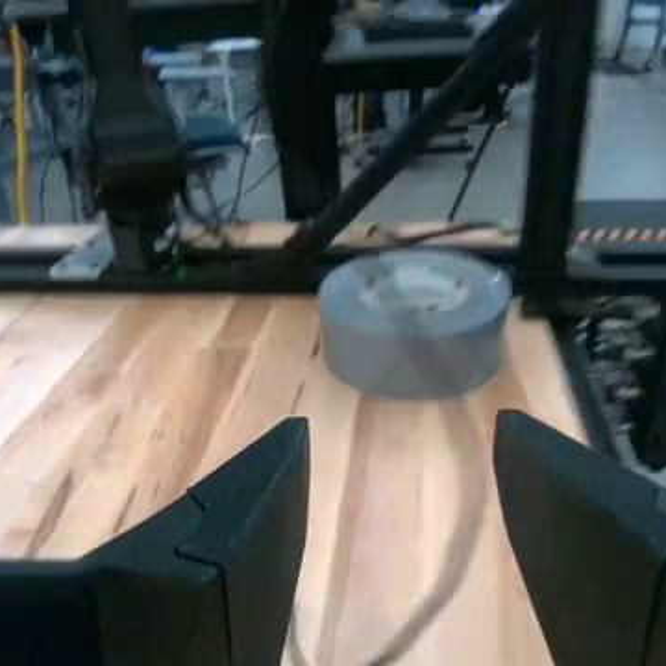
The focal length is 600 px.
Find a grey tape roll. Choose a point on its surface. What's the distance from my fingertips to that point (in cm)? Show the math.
Where the fingertips would meet: at (410, 443), depth: about 11.0 cm
Grey tape roll: at (415, 322), depth: about 40.5 cm
Ahead = object depth - fingertip depth = 40.5 - 11.0 = 29.5 cm
Right of the fingertips: about 3.1 cm
Down from the fingertips: about -3.0 cm
Distance = sqrt(ahead^2 + right^2 + down^2) = sqrt(29.5^2 + 3.1^2 + (-3.0)^2) = 29.8 cm
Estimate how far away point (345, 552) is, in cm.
30.6
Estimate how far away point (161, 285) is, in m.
0.558
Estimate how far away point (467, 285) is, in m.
0.447
